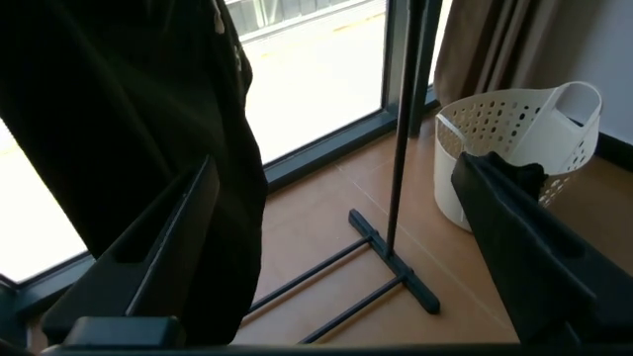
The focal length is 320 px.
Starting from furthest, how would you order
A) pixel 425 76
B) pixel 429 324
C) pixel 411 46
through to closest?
1. pixel 425 76
2. pixel 429 324
3. pixel 411 46

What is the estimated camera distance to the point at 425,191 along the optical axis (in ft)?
3.921

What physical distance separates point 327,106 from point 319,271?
0.660m

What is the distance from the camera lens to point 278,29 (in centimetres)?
103.6

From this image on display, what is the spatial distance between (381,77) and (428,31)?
0.985ft

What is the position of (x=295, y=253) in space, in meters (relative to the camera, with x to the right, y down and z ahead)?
(-0.060, 0.242, 1.066)

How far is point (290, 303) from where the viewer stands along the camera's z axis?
0.954 meters

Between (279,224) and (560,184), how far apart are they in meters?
0.844

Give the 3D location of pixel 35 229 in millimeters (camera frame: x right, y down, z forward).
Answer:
(-894, 159, 1025)

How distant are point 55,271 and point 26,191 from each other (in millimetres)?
296

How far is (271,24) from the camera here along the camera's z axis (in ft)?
3.329

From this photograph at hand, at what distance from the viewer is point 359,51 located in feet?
4.085

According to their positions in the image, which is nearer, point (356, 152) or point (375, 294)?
point (375, 294)

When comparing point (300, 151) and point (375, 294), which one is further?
point (300, 151)

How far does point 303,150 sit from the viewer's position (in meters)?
1.330

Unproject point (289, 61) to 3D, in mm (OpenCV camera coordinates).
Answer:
(-84, -412, 1117)

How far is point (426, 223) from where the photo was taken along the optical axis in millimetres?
1095

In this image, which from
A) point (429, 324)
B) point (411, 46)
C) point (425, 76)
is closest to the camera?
point (411, 46)

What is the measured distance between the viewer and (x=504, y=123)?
108.4 cm

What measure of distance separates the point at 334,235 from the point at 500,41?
0.881 meters

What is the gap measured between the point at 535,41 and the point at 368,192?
750mm

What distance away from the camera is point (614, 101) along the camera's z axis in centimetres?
110.7
